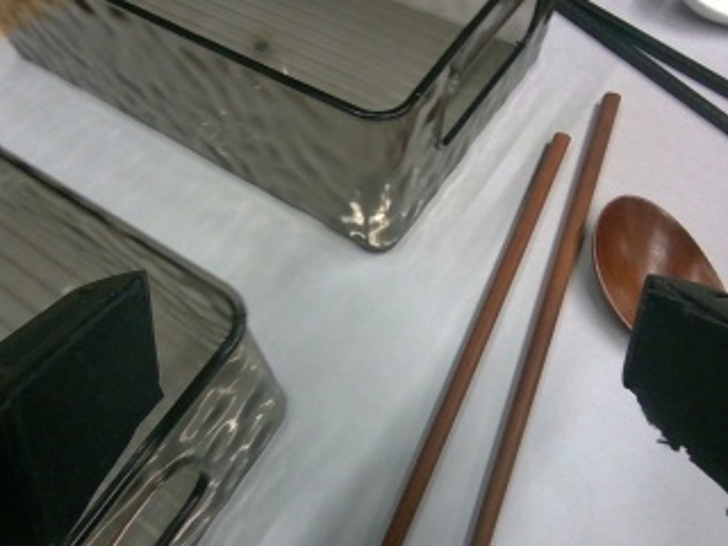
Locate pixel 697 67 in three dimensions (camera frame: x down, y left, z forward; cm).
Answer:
(-10.1, -16.4, 24.8)

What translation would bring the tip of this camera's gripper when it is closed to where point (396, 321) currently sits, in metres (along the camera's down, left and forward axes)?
(0.011, -0.008, 0.078)

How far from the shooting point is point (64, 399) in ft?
0.206

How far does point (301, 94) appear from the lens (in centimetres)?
14.7

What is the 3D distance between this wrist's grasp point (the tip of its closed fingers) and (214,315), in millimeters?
51

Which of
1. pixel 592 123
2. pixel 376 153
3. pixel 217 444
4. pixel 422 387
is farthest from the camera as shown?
pixel 592 123

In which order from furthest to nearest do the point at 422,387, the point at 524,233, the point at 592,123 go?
the point at 592,123
the point at 524,233
the point at 422,387

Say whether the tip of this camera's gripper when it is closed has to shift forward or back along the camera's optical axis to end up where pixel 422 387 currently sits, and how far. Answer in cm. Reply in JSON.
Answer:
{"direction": "forward", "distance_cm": 6.6}

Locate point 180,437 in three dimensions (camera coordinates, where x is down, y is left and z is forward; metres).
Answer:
(0.036, 0.040, 0.105)

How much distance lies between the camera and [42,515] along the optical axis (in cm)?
5.9

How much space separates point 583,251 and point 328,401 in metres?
0.119

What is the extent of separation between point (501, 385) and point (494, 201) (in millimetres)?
82

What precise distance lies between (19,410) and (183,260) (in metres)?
0.067

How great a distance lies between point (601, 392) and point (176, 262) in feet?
0.491

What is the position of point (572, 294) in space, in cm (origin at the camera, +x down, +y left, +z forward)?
(0.8, -8.1, 19.6)

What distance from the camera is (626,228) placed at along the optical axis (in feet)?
0.625

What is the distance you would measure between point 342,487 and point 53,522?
4.53 inches

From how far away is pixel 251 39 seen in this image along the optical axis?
271 mm

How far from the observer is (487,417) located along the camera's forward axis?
0.572 ft

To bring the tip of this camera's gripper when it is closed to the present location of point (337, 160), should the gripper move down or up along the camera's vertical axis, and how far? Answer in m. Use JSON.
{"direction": "up", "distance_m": 0.046}

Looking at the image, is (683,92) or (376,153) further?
(683,92)

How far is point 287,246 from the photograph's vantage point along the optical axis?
0.210 m

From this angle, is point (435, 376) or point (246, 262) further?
point (246, 262)

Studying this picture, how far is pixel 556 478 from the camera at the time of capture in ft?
0.540

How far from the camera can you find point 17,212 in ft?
0.713

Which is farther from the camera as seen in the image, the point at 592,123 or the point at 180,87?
the point at 592,123

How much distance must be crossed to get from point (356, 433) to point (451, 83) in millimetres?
123
